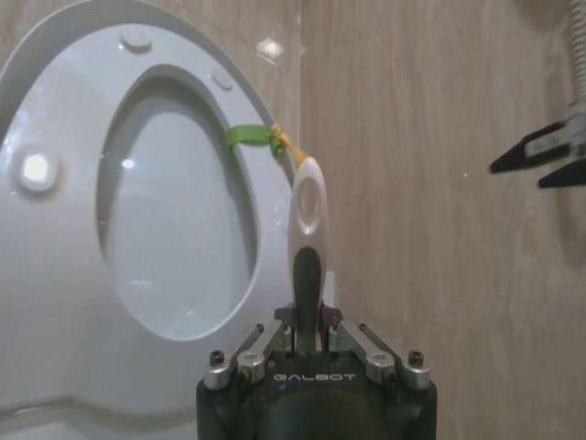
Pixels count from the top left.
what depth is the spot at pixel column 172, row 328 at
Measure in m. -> Somewhere near 0.389 metres.
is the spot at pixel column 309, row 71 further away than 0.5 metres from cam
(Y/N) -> Y.
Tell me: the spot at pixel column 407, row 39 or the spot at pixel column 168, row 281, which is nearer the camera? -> the spot at pixel column 168, row 281
